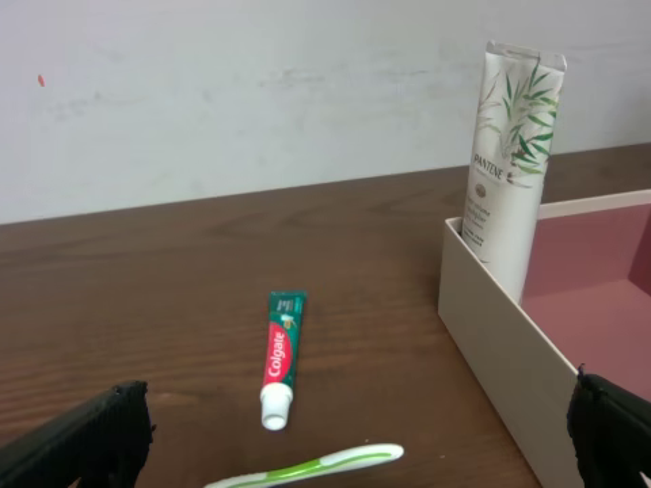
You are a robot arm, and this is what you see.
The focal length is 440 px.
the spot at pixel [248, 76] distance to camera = 0.544 m
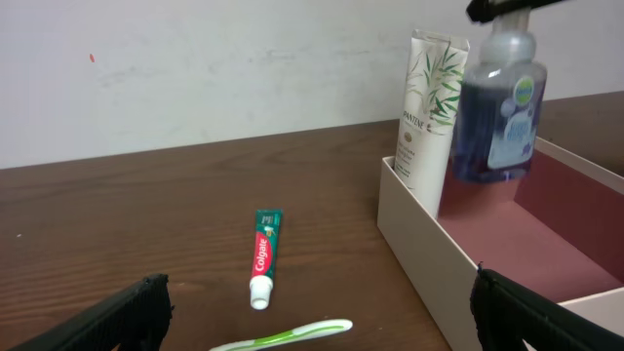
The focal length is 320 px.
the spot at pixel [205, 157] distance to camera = 0.553 m
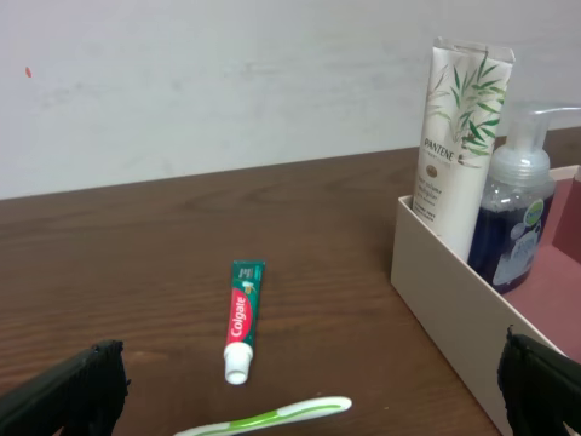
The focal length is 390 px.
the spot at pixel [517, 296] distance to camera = 0.343 m
